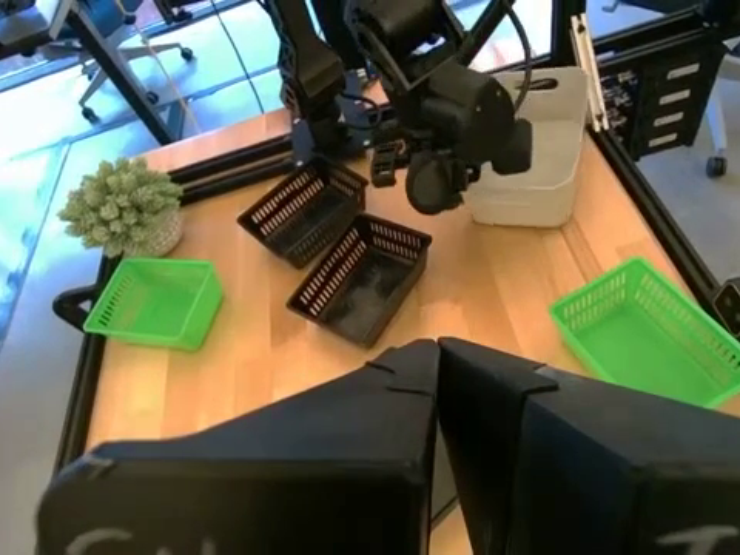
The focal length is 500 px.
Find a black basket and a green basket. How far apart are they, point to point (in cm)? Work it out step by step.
Black basket: at (353, 292), depth: about 64.5 cm
Green basket: at (158, 302), depth: about 70.8 cm
Offset across the image: about 28.4 cm
Depth offset = 70.8 - 64.5 = 6.3 cm
Total distance = sqrt(offset across the image^2 + depth offset^2) = sqrt(28.4^2 + 6.3^2) = 29.1 cm
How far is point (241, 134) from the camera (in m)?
0.892
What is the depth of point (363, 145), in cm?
77.7
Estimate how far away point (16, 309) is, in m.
1.859
